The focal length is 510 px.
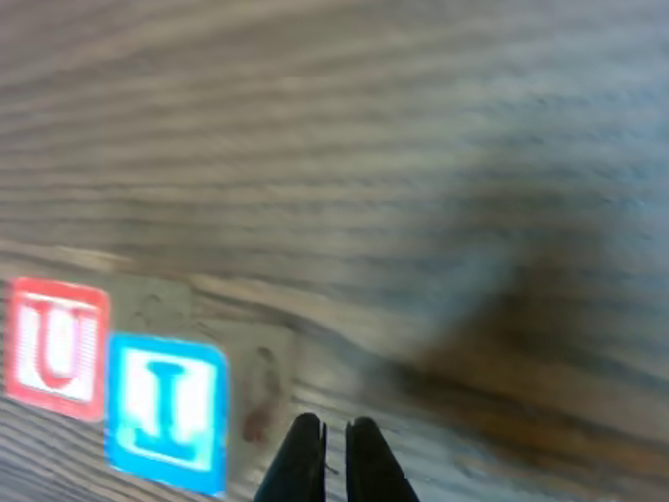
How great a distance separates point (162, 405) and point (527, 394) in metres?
0.08

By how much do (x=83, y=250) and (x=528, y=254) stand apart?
128 millimetres

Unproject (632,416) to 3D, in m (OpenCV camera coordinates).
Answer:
(0.060, 0.033, 0.099)

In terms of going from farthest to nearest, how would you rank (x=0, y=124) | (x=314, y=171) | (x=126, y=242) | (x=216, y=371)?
1. (x=0, y=124)
2. (x=126, y=242)
3. (x=314, y=171)
4. (x=216, y=371)

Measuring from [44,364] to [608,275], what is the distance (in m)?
0.13

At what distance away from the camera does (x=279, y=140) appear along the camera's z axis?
13.1 cm

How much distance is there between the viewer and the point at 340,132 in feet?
0.41

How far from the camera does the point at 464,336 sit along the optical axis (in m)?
0.11

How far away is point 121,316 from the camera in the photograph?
116mm

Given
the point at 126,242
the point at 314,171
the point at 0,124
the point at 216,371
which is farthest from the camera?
the point at 0,124

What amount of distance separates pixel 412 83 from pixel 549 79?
0.098 feet

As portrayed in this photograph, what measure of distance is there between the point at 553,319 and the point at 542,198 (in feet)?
0.08

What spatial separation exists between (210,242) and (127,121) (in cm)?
4.6

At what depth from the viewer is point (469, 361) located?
11.2cm

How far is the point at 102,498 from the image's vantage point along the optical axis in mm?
153

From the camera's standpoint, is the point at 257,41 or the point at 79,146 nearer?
the point at 257,41

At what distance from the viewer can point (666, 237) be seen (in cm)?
9.7

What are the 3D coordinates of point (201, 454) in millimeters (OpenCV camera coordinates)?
(-27, 41, 103)

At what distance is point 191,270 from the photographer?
5.56 inches

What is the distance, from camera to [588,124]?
0.10 metres

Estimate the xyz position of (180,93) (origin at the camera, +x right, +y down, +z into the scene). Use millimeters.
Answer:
(-43, -44, 143)

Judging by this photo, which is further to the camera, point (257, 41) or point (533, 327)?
point (257, 41)

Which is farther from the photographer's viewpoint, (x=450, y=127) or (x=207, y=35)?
(x=207, y=35)
